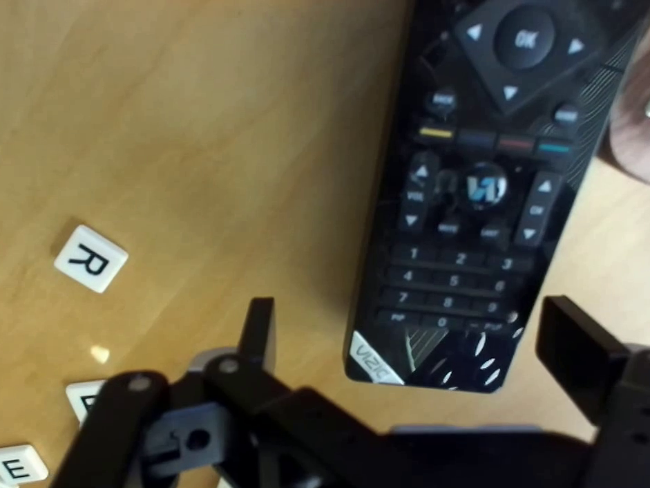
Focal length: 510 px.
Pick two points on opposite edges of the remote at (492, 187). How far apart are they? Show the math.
Actual size ~ 5.0 cm
Edge pixels: (382, 165), (572, 203)
Size in pixels = sqrt((572 - 382)**2 + (203 - 165)**2) = 194 px
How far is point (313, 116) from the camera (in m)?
0.15
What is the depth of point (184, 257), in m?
0.18
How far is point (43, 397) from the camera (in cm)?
20.8
